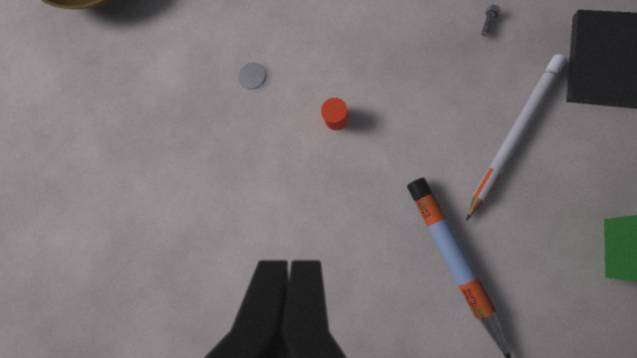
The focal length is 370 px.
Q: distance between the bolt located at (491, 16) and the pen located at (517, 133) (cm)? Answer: My estimate is 9.8 cm.
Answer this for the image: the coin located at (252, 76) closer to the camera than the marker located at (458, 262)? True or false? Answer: false
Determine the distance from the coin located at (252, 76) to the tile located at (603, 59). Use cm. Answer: Roughly 27.1 cm in a straight line.
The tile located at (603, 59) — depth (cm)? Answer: Around 26.8 cm.
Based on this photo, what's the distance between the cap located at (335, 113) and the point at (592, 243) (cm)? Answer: I get 20.3 cm.
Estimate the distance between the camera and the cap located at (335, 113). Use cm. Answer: Maybe 28.2 cm.
